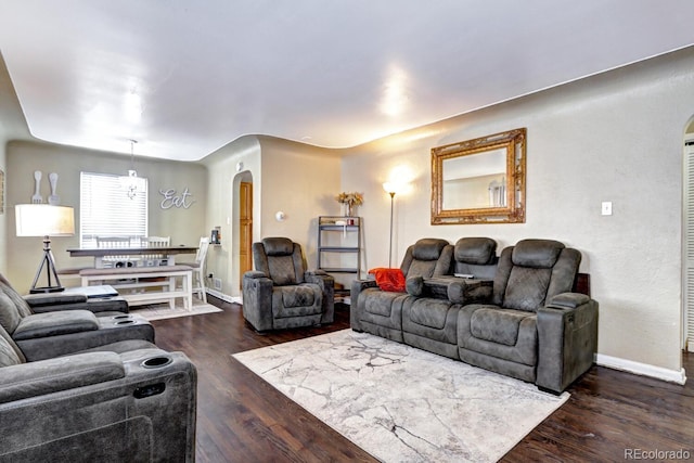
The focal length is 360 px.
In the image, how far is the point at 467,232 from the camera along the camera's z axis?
169 inches

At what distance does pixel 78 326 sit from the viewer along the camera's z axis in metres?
2.08

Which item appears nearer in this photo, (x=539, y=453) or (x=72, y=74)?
(x=539, y=453)

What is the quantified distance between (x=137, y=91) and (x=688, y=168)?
17.8 ft

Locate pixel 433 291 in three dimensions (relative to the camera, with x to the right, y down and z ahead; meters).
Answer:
(0.87, 0.60, 3.62)

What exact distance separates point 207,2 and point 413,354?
319 centimetres

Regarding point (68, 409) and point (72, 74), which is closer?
point (68, 409)

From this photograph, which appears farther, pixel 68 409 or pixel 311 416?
pixel 311 416

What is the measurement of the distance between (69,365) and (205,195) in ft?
20.9

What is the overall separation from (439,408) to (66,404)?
2.04 m

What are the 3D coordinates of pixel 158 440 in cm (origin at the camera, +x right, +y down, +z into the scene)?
(-69, 76, 132)

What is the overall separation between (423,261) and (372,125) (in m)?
1.77

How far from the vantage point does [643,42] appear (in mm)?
2436

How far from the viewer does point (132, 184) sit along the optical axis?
17.5 feet

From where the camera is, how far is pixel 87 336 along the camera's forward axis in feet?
6.79

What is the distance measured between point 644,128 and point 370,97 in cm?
238

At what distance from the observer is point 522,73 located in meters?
2.92

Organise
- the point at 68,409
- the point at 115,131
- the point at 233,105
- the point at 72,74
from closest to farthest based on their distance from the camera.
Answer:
the point at 68,409 < the point at 72,74 < the point at 233,105 < the point at 115,131

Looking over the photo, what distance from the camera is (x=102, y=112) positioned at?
398 centimetres

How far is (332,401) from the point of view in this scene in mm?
2479

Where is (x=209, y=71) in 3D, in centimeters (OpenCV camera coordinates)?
(-112, -131, 296)

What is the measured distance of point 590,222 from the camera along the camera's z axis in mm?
3373

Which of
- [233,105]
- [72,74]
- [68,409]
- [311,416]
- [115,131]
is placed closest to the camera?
[68,409]
